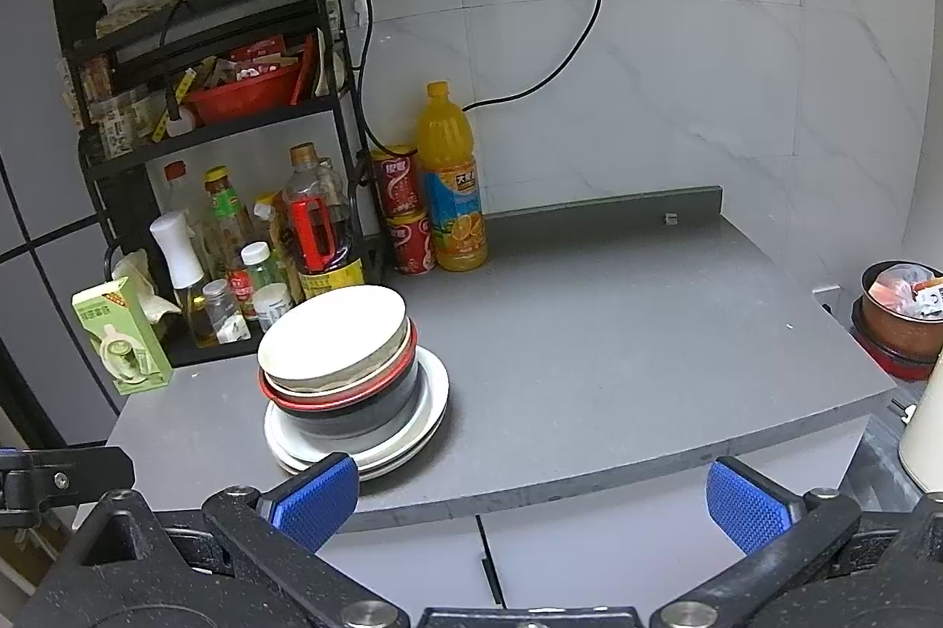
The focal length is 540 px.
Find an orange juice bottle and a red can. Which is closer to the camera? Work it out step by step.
Orange juice bottle: at (444, 131), depth ≈ 68.6 cm
Red can: at (412, 229), depth ≈ 76.8 cm
Comparison: 68.6 < 76.8
Answer: orange juice bottle
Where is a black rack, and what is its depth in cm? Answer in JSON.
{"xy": [121, 190], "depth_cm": 63.9}
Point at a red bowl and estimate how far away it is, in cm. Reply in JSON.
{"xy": [267, 92], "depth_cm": 54.9}
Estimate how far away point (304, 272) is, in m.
0.644
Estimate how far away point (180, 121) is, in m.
0.561
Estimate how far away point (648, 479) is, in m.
0.501
